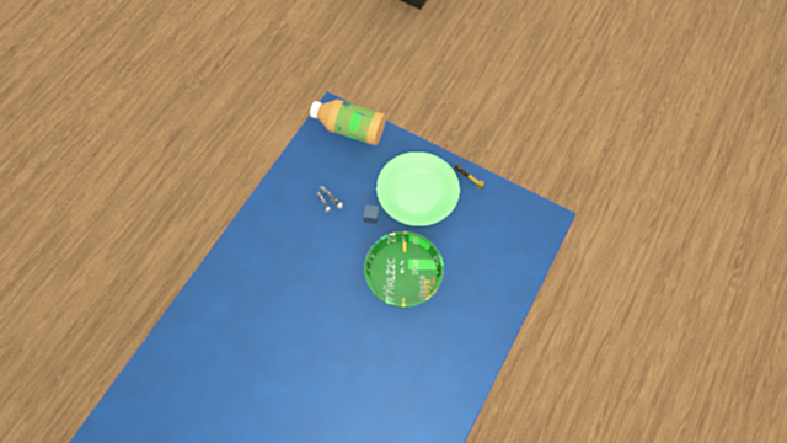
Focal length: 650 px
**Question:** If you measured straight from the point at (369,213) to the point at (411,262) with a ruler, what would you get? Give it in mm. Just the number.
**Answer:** 115

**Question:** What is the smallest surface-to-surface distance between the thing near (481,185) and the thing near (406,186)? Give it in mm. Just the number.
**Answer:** 18

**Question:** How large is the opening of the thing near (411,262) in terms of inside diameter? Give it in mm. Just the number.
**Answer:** 129

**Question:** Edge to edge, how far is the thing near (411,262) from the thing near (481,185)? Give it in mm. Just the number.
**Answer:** 149

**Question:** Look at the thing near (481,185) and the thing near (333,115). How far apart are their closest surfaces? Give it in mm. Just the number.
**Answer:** 152

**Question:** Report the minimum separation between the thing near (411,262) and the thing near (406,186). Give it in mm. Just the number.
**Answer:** 17

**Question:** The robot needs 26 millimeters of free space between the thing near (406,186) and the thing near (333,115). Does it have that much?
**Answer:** Yes

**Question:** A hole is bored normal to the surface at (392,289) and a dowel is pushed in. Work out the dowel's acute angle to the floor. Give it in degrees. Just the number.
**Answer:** 90

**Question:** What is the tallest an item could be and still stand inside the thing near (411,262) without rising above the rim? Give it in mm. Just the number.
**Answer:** 24

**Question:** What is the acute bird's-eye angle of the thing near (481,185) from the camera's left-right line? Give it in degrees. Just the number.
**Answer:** 41

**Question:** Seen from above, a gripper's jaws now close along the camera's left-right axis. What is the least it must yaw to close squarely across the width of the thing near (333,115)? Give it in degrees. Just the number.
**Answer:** 74

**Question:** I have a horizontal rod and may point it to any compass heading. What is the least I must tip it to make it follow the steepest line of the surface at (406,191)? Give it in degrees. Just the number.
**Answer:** 0

